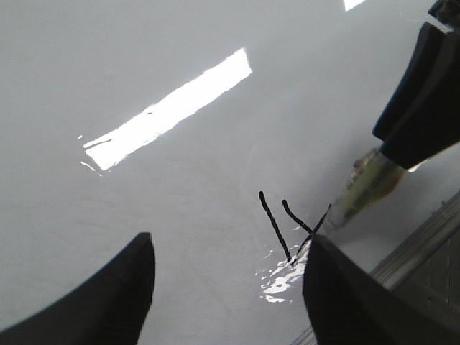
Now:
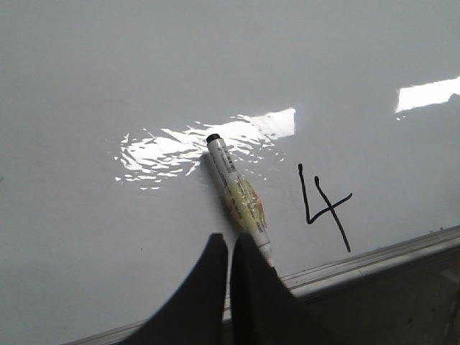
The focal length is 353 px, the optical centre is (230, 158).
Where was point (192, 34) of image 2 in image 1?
[65, 72]
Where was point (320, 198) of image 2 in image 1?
[296, 227]
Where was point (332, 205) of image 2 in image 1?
[313, 229]
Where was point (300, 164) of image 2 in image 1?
[260, 192]
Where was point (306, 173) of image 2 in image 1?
[271, 201]
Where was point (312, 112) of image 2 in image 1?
[253, 117]
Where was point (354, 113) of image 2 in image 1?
[303, 97]
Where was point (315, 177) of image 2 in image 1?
[283, 201]
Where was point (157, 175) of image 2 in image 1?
hidden
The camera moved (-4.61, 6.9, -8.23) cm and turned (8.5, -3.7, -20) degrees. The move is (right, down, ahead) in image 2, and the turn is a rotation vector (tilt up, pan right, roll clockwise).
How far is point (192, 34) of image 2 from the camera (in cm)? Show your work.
In image 1: (65, 72)
Lens distortion: small
Corrected for the turn = (65, 72) rotated by (-8.5, 3.7, 20) degrees = (125, 82)
Parallax in x = 125 - 192 = -67 px
Pixels from centre = 125 - 230 = -105 px
Depth = (focal length * move right - pixels from centre * move ahead) / parallax = (353 * (-4.61) - (-105) * (-8.23)) / (-67) = (-1627.33 - 864.15) / (-67) = -2491.48 / (-67) = 37.2 cm
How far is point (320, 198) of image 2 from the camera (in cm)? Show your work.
In image 1: (296, 227)
Lens distortion: small
Corrected for the turn = (296, 227) rotated by (-8.5, 3.7, 20) degrees = (284, 308)
Parallax in y = 308 - 198 = 110 px
Pixels from centre = 308 - 158 = 150 px
Depth = (focal length * move down - pixels from centre * move ahead) / parallax = (353 * 6.9 - 150 * (-8.23)) / 110 = (2435.7 - (-1234.5)) / 110 = 3670.2 / 110 = 33.4 cm
